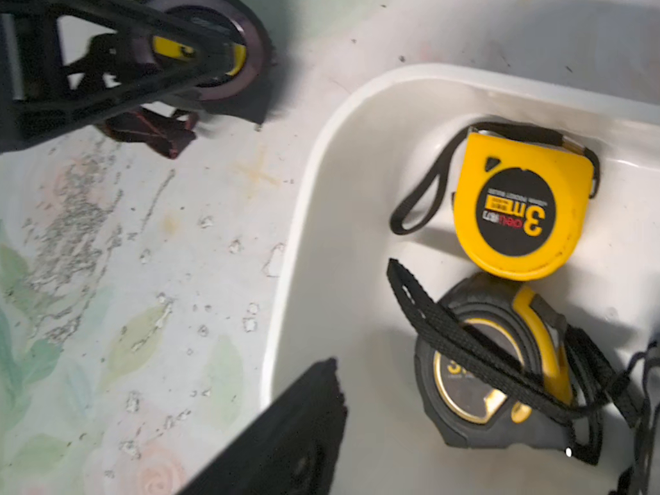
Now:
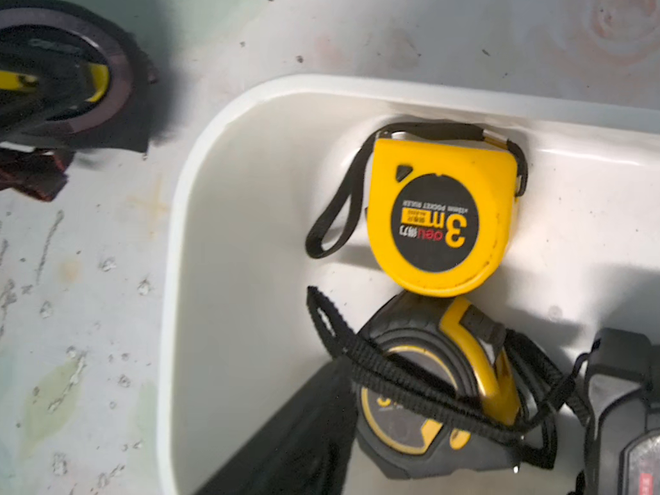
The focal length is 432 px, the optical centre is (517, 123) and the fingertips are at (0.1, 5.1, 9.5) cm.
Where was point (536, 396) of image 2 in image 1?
[586, 392]
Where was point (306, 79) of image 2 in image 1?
[437, 68]
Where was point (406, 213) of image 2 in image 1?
[490, 200]
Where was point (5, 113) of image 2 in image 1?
[169, 75]
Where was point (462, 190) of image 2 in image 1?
[543, 185]
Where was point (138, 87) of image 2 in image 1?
[264, 68]
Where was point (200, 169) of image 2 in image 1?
[333, 136]
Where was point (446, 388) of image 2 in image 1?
[514, 363]
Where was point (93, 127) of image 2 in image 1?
[225, 98]
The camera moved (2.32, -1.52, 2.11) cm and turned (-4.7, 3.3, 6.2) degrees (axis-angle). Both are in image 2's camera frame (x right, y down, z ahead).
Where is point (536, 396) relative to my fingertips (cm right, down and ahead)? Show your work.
Same point in image 1: (586, 392)
Lens distortion: small
Without the rotation = (586, 392) rotated by (4.7, -3.3, -6.2) degrees = (583, 336)
Disparity in y = 336 - 396 = -60 px
Pixels from centre = 336 - 123 = 213 px
Depth = (focal length × move down - pixels from centre × move ahead) / disparity = (432 × (-1.52) - 213 × 2.11) / (-60) = (-656.64 - 449.43) / (-60) = -1106.07 / (-60) = 18.4 cm
Right of the camera ≈ 0.8 cm
Down from the camera ≈ 10.8 cm
From the fingertips = (right, down, depth) - fingertips = (0.8, 10.8, 18.4) - (0.1, 5.1, 9.5) = (0.7, 5.7, 8.9) cm
Between the fingers? no
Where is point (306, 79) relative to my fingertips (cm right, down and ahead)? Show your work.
Same point in image 1: (437, 68)
Lens distortion: small
Without the rotation = (437, 68) rotated by (4.7, -3.3, -6.2) degrees = (402, 41)
Disparity in x = 402 - 306 = 96 px
Pixels from centre = 402 - 517 = -115 px
Depth = (focal length × move right - pixels from centre × move ahead) / disparity = (432 × 2.32 - (-115) × 2.11) / 96 = (1002.24 - (-242.65)) / 96 = 1244.89 / 96 = 13.0 cm
Right of the camera = (x - centre x) × depth / focal length = (306 - 517) × 13.0 / 432 = -6.3 cm
Down from the camera = (y - centre y) × depth / focal length = (79 - 123) × 13.0 / 432 = -1.3 cm
From the fingertips = (right, down, depth) - fingertips = (-6.3, -1.3, 13.0) - (0.1, 5.1, 9.5) = (-6.4, -6.4, 3.5) cm
Between the fingers? no
